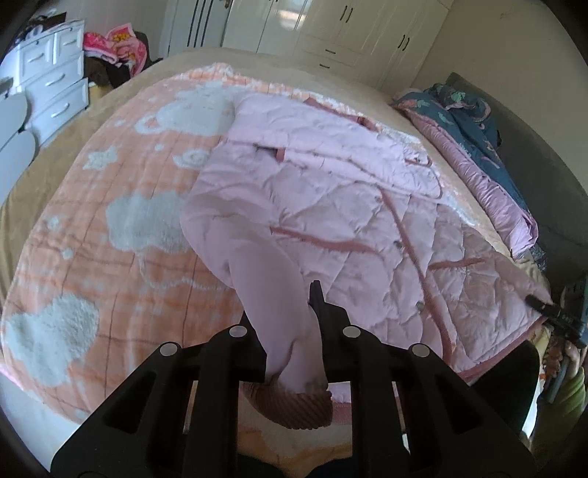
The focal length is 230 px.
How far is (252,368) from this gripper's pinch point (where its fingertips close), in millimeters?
68

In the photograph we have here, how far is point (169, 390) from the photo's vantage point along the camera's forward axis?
4.7 centimetres

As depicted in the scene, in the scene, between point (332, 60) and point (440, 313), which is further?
point (332, 60)

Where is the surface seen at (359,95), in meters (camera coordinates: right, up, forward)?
(0.372, 0.795, 1.075)

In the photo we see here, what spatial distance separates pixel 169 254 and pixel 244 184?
4.92 inches

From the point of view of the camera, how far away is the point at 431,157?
77.5 cm

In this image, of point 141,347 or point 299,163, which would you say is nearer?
point 141,347

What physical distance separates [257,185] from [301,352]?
23.9cm

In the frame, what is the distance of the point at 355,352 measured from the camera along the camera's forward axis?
70mm

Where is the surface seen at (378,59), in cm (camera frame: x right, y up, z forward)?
(102.2, 212.8, 198.5)

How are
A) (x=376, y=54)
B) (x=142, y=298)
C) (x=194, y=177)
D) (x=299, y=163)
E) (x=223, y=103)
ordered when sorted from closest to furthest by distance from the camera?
(x=142, y=298) < (x=194, y=177) < (x=299, y=163) < (x=223, y=103) < (x=376, y=54)

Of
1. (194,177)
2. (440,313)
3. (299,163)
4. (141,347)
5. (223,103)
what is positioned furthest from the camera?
(223,103)

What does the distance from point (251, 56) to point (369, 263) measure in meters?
1.413

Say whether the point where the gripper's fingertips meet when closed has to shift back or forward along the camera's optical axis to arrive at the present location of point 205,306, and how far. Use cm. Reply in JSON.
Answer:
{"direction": "forward", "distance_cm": 6.2}

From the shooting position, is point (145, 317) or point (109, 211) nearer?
point (145, 317)

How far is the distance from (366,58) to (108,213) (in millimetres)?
2948

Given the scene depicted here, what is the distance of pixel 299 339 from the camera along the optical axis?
0.247ft

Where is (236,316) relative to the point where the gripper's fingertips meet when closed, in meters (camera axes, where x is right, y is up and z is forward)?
(-0.054, -0.041, 0.066)

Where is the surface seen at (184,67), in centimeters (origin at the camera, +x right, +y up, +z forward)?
(-44.2, 67.5, 64.5)

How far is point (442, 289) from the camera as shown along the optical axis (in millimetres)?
270

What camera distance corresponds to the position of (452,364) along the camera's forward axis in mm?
198

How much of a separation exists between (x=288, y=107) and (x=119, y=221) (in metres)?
0.343

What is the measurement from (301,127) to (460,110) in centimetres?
138.5

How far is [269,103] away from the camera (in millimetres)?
374

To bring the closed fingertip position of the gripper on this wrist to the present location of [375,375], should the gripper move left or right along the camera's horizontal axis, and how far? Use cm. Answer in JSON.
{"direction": "right", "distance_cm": 2.5}

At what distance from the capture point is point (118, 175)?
0.801ft

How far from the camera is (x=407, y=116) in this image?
1136 mm
